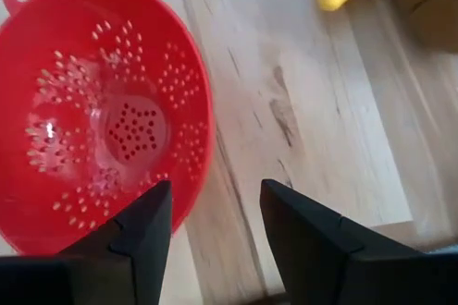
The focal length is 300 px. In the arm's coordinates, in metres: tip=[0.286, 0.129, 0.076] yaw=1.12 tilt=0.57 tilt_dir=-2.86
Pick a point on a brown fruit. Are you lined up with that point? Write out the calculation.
Brown fruit: at (438, 6)
Spot straight below the gripper: (264, 176)
Offset right in the picture: about 0.082 m
Offset up in the picture: about 0.079 m
Picture right, in the arm's axes = (cos(yaw), sin(yaw)) = (cos(1.12), sin(1.12)) = (0.436, 0.900)
Picture up, in the arm's axes = (-sin(yaw), cos(yaw)) = (-0.900, 0.436)
Move = offset right * picture right + offset up * picture up = 0.082 * (0.436, 0.900) + 0.079 * (-0.900, 0.436) = (-0.035, 0.108) m
Goal = tip + move = (0.286, 0.129) + (-0.035, 0.108) = (0.251, 0.237) m
Length of the move = sqrt((-0.035)^2 + 0.108^2) = 0.114 m
Lined up (within 0.02 m)? 0.114 >= 0.02, so no
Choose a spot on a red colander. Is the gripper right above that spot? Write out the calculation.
Red colander: at (91, 111)
Spot straight below the gripper: (264, 176)
Offset right in the picture: about -0.104 m
Offset up in the picture: about 0.041 m
Picture right, in the arm's axes = (cos(yaw), sin(yaw)) = (cos(1.12), sin(1.12)) = (0.436, 0.900)
Picture up, in the arm's axes = (-sin(yaw), cos(yaw)) = (-0.900, 0.436)
Move = offset right * picture right + offset up * picture up = -0.104 * (0.436, 0.900) + 0.041 * (-0.900, 0.436) = (-0.082, -0.076) m
Goal = tip + move = (0.286, 0.129) + (-0.082, -0.076) = (0.204, 0.053) m
Length of the move = sqrt((-0.082)^2 + (-0.076)^2) = 0.112 m
Lined up (within 0.02 m)? 0.112 >= 0.02, so no
